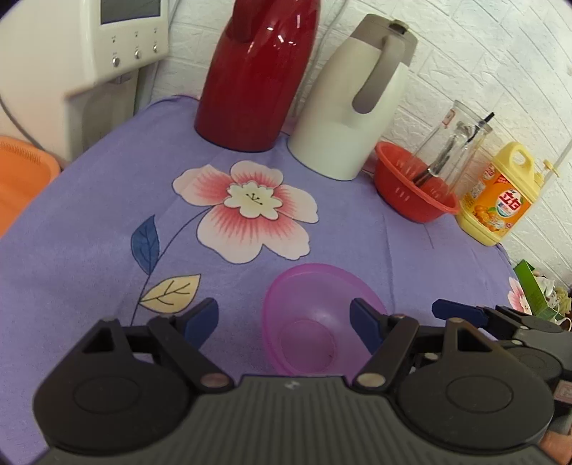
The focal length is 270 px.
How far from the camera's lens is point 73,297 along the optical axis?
0.456 ft

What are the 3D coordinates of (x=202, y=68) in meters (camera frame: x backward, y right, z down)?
(-0.416, -0.180, -0.326)

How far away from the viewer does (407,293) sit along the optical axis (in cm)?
28.7

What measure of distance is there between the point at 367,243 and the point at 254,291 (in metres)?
0.165

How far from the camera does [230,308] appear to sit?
19.4cm

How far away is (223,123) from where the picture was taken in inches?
13.06

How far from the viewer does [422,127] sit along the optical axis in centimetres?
46.5

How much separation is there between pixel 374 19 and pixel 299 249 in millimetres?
320

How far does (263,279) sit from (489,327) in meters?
0.207

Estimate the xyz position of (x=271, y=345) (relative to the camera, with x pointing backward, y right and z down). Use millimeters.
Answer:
(-145, -14, 62)

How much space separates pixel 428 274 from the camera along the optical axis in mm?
332

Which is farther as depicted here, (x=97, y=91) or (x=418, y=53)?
(x=418, y=53)

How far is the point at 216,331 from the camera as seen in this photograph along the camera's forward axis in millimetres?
177

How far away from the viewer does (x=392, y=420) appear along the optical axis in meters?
0.045

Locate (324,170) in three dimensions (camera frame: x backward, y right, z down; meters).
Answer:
(-0.388, 0.042, -0.100)

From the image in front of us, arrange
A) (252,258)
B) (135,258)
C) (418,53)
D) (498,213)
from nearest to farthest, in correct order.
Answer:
1. (135,258)
2. (252,258)
3. (418,53)
4. (498,213)

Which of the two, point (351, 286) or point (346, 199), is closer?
point (351, 286)

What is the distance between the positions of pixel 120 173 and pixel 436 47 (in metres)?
0.540

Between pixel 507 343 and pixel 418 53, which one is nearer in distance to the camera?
pixel 507 343

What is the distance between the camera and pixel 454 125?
318 mm

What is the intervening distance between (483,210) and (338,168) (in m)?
0.345

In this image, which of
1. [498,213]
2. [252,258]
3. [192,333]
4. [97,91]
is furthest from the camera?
[498,213]

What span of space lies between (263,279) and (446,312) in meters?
0.173
